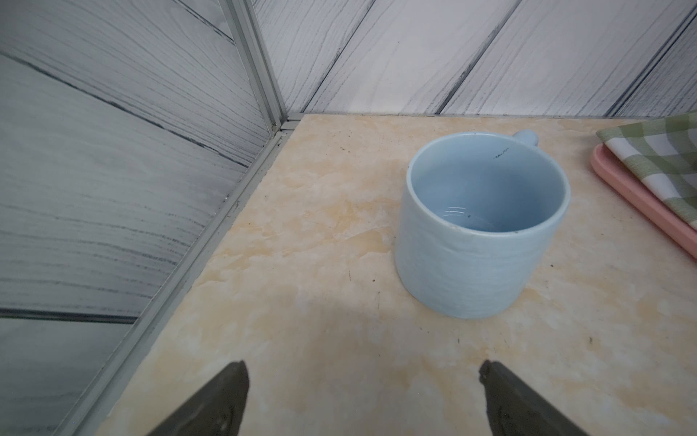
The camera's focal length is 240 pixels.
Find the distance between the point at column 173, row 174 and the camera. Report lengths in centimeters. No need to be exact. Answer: 27 cm
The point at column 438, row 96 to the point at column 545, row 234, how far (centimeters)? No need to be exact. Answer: 29 cm
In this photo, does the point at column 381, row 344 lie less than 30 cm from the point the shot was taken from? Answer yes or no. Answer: yes
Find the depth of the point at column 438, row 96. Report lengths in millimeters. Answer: 344 mm
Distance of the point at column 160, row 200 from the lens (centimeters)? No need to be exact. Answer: 26 cm
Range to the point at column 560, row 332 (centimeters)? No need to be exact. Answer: 17 cm
